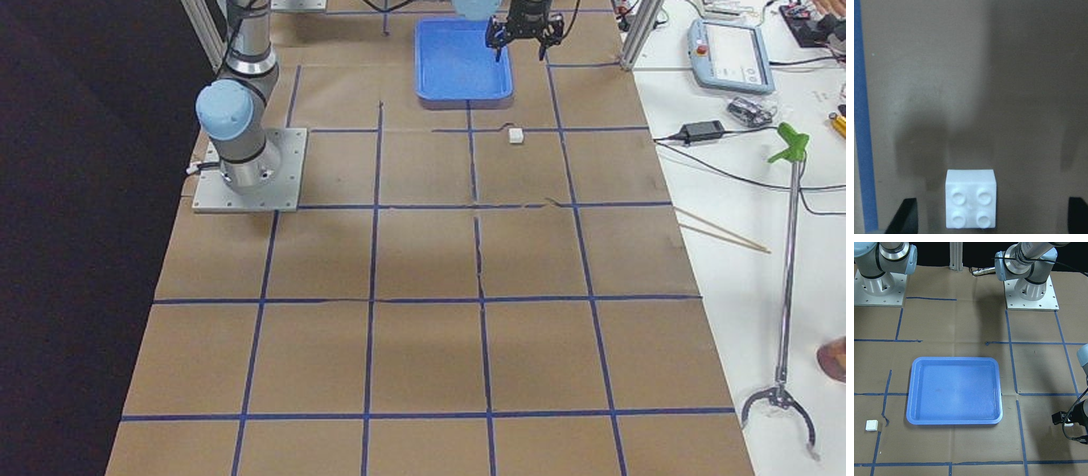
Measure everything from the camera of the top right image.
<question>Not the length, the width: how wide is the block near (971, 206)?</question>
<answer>3.3 centimeters</answer>
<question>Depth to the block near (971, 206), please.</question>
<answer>16.3 centimeters</answer>
